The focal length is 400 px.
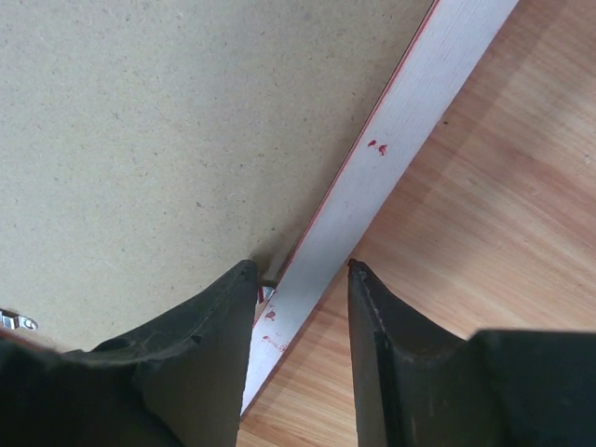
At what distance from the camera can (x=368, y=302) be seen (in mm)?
98

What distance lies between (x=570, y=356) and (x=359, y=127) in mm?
95

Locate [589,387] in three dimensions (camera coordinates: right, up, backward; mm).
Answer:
(23, -13, -31)

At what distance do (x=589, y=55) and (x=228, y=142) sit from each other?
0.347 feet

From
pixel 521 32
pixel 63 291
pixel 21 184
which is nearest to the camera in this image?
pixel 521 32

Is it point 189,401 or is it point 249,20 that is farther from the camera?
point 249,20

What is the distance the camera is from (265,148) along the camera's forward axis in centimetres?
12.8

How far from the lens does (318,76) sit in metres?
0.114

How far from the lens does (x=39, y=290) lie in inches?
7.25

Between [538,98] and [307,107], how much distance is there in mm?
67

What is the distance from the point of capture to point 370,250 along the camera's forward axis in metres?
0.149

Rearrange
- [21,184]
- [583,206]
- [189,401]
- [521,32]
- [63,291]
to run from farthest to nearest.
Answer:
[63,291] → [21,184] → [583,206] → [521,32] → [189,401]

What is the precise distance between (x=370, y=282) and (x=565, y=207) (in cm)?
7.1

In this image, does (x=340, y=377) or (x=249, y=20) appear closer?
(x=249, y=20)

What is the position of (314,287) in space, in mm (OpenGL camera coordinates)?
(6, -22, -138)

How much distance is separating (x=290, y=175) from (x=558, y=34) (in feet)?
0.278

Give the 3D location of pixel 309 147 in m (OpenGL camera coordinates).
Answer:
(0.004, 0.024, -0.125)

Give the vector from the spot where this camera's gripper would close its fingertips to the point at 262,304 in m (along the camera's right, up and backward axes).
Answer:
(-0.013, -0.013, -0.002)

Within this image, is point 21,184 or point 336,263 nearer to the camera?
point 336,263

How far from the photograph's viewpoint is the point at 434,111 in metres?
0.102

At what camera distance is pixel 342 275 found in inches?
6.17

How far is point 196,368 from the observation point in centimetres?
7.7

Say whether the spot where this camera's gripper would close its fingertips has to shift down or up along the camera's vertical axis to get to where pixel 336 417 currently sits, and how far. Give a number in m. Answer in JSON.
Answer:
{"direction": "down", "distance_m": 0.083}

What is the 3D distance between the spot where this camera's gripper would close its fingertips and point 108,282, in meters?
0.085

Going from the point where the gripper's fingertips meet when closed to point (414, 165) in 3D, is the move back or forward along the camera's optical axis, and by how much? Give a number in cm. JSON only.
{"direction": "back", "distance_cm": 2.1}

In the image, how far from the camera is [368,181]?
0.376 ft
